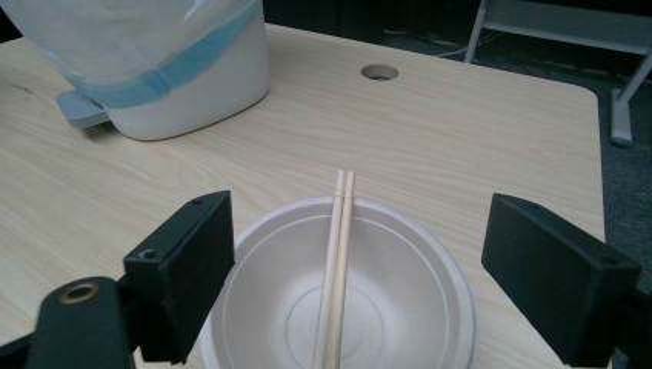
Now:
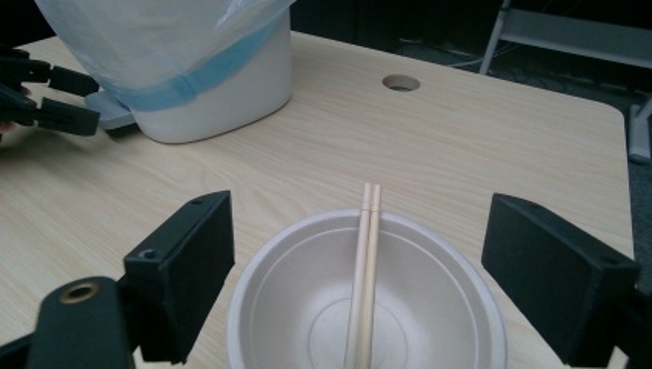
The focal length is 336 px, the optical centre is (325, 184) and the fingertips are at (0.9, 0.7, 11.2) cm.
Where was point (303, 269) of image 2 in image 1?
[278, 258]
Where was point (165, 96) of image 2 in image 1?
[137, 91]
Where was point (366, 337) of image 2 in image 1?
[336, 326]
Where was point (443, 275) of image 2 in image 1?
[416, 258]
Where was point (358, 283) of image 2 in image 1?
[329, 271]
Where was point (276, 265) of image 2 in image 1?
[250, 254]
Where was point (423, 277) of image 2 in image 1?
[397, 261]
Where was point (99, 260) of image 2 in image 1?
[74, 260]
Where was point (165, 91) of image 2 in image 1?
[137, 87]
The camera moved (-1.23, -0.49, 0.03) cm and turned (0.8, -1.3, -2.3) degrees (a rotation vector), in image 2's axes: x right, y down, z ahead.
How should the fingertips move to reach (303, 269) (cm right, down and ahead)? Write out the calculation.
Match in image 1: (278, 258)
Lens distortion: small
Corrected for the turn = (278, 258) rotated by (-0.8, 1.3, 2.3) degrees = (283, 261)
Disparity in x = 283 − 303 = -20 px
Pixels from centre = 283 − 325 = -42 px
Depth = (focal length × move right − pixels from centre × move ahead) / disparity = (336 × (-1.23) − (-42) × 0.03) / (-20) = (-413.28 − (-1.26)) / (-20) = -412.02 / (-20) = 20.6 cm
Right of the camera = (x − centre x) × depth / focal length = (303 − 325) × 20.6 / 336 = -1.3 cm
Down from the camera = (y − centre y) × depth / focal length = (269 − 184) × 20.6 / 336 = 5.2 cm
From the fingertips = (right, down, depth) − fingertips = (-1.3, 5.2, 20.6) − (0.9, 0.7, 11.2) = (-2.2, 4.5, 9.4) cm
If I closed now, would that point be between the fingertips? no
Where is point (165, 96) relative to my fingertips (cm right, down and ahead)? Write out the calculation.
Match in image 1: (137, 91)
Lens distortion: small
Corrected for the turn = (137, 91) rotated by (-0.8, 1.3, 2.3) degrees = (151, 90)
Disparity in x = 151 − 165 = -14 px
Pixels from centre = 151 − 325 = -174 px
Depth = (focal length × move right − pixels from centre × move ahead) / disparity = (336 × (-1.23) − (-174) × 0.03) / (-14) = (-413.28 − (-5.22)) / (-14) = -408.06 / (-14) = 29.1 cm
Right of the camera ≈ -14.0 cm
Down from the camera ≈ -7.7 cm
From the fingertips = (right, down, depth) − fingertips = (-14.0, -7.7, 29.1) − (0.9, 0.7, 11.2) = (-14.9, -8.4, 17.9) cm
If I closed now, would that point be between the fingertips? no
